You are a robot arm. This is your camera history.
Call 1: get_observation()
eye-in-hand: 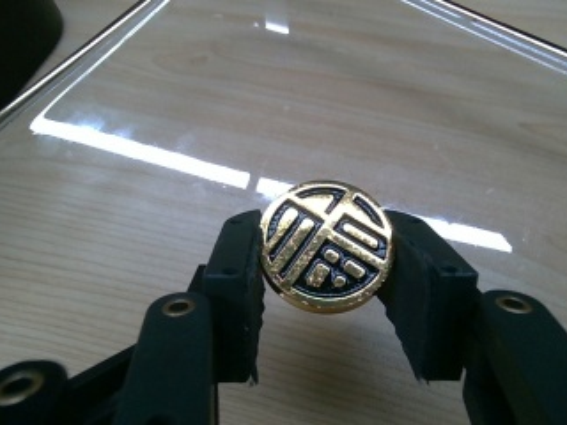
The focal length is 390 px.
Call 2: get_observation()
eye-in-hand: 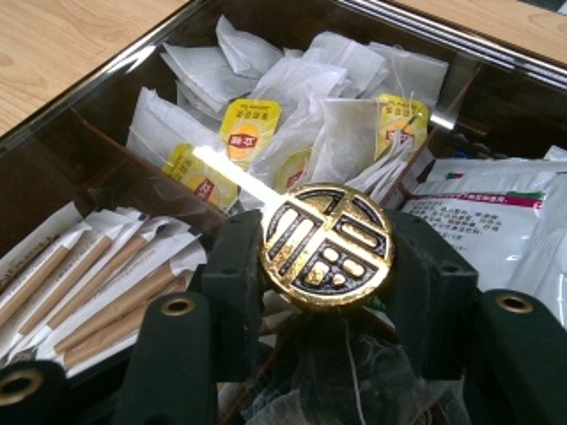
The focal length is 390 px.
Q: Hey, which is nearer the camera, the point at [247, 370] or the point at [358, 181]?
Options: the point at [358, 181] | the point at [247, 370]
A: the point at [247, 370]
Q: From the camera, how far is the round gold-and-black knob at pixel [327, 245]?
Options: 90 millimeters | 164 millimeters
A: 90 millimeters
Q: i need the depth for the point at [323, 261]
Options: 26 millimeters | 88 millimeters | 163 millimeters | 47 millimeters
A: 88 millimeters
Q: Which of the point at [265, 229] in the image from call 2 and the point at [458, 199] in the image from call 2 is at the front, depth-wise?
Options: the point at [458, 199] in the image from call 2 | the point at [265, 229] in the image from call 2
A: the point at [265, 229] in the image from call 2
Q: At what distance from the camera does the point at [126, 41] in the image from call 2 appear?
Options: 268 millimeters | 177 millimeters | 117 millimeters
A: 268 millimeters
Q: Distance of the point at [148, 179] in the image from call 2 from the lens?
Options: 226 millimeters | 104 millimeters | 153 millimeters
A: 153 millimeters
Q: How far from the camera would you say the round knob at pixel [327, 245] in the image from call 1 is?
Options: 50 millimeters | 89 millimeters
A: 89 millimeters
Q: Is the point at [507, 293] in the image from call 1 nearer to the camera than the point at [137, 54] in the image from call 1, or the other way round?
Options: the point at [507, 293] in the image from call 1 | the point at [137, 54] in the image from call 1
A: the point at [507, 293] in the image from call 1
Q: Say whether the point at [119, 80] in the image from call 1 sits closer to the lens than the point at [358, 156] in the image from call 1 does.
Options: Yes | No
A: No
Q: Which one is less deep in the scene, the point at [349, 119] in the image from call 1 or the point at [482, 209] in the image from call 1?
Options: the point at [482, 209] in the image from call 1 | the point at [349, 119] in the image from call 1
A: the point at [482, 209] in the image from call 1
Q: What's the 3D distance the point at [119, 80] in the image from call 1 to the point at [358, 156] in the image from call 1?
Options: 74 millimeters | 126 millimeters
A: 126 millimeters
